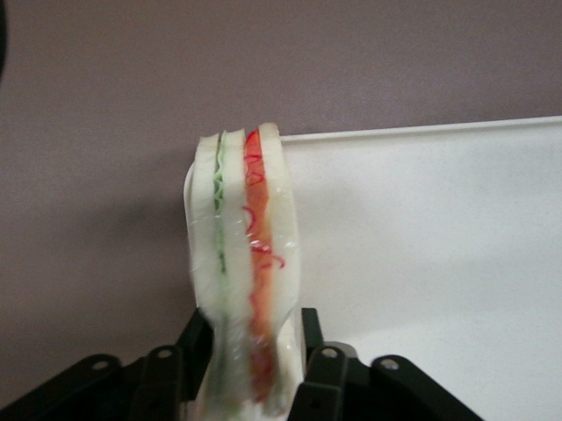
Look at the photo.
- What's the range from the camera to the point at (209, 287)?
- 14.0 centimetres
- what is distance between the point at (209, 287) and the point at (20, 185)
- 17.7 centimetres
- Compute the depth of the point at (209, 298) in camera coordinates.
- 14.0 centimetres
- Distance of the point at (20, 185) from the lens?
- 22.7 centimetres
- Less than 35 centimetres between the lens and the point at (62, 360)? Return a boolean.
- True
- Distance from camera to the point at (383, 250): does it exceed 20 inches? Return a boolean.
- False
